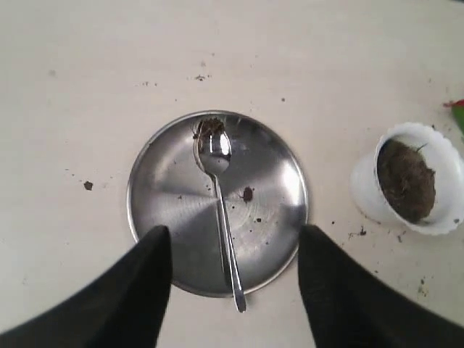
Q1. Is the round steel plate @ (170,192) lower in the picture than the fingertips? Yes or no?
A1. No

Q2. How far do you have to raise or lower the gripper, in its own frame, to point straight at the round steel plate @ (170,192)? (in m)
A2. 0.095 meters down

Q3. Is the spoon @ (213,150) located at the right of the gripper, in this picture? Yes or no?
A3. No

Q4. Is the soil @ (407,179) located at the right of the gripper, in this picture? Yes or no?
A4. Yes

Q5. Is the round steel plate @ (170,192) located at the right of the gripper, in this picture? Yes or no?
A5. No

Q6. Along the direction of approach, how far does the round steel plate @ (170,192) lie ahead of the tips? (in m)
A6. Approx. 0.239 meters

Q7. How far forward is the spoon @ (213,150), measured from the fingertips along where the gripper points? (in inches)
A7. Approx. 10.9 inches

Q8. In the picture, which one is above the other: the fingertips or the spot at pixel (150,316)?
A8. The fingertips

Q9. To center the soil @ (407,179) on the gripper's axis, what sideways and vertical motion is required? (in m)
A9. 0.199 meters right, 0.095 meters down

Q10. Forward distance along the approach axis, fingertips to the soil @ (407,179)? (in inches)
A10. Approx. 10.8 inches

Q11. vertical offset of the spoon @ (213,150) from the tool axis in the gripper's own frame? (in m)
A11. 0.060 meters down

